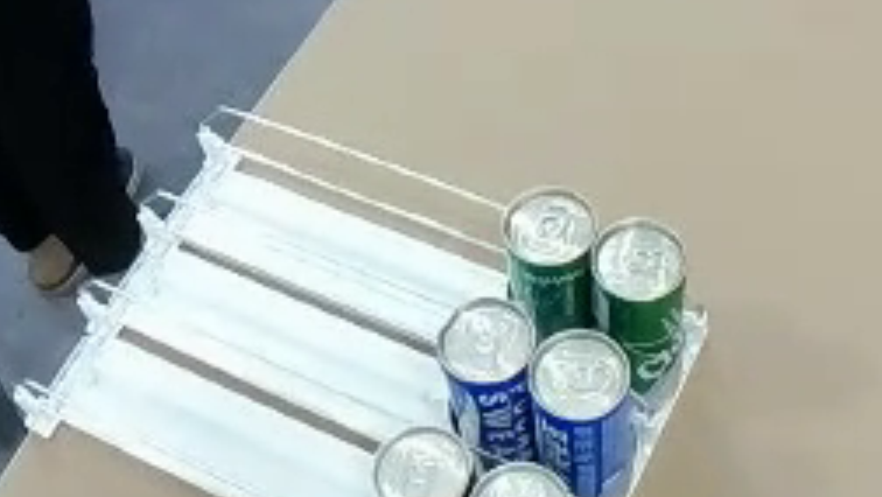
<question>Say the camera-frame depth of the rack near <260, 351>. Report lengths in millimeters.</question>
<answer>801 millimeters.</answer>
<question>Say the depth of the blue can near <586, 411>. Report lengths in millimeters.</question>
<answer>626 millimeters.</answer>
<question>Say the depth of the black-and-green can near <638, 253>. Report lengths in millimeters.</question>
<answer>669 millimeters.</answer>
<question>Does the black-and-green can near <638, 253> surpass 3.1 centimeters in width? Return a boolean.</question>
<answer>True</answer>
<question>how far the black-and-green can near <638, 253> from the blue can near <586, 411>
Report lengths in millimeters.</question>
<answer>96 millimeters.</answer>
